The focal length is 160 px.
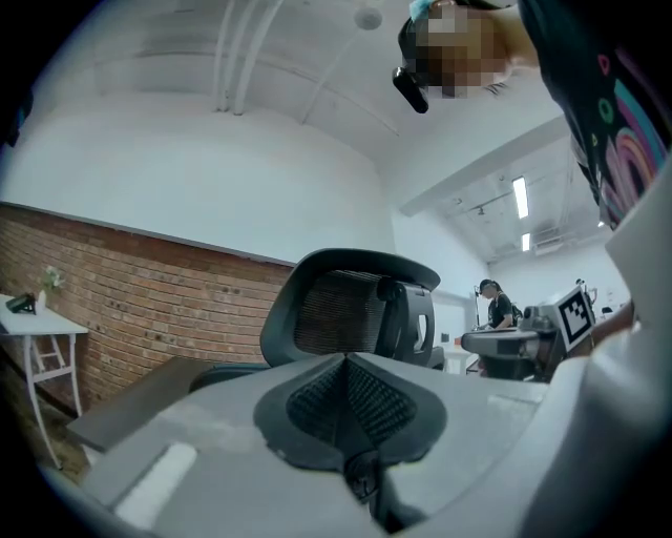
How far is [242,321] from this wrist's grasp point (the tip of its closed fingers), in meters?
1.006

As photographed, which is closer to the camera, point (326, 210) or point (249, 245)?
point (249, 245)

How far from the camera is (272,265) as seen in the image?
40.24 inches

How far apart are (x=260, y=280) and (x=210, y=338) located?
1.598 feet

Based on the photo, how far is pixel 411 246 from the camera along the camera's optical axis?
1372mm

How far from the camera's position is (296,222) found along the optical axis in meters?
1.054

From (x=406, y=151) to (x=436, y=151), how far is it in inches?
14.72

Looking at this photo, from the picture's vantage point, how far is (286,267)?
105.8cm

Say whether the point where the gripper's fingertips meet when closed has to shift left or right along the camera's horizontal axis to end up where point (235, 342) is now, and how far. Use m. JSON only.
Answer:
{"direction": "left", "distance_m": 0.642}

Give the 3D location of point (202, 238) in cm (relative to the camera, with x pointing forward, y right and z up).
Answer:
(73.9, -79.5, 19.4)

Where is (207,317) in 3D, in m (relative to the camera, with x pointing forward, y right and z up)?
(0.771, -0.795, -0.280)

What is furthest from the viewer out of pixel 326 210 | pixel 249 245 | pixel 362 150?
pixel 362 150

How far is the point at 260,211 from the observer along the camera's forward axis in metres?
0.941

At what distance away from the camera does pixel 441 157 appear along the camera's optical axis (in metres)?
0.987

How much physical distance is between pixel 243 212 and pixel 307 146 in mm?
933

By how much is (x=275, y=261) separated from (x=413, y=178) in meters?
1.358

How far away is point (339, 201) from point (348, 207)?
92mm

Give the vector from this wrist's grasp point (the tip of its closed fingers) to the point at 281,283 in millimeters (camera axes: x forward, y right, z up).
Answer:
(918, -395, -26)

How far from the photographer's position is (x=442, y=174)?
99.1 centimetres

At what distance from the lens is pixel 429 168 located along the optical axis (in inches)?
42.77

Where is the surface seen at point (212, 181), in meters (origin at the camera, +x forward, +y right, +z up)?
(0.794, -0.834, 0.594)

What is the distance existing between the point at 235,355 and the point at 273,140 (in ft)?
5.496

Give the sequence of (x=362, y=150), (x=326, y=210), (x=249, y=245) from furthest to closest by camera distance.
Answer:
(x=362, y=150)
(x=326, y=210)
(x=249, y=245)

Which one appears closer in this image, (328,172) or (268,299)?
(268,299)

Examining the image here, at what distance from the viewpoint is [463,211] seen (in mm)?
2244

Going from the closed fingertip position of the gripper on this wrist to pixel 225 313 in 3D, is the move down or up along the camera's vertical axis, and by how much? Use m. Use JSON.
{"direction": "down", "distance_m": 0.206}

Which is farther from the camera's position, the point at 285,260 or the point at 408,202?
the point at 408,202
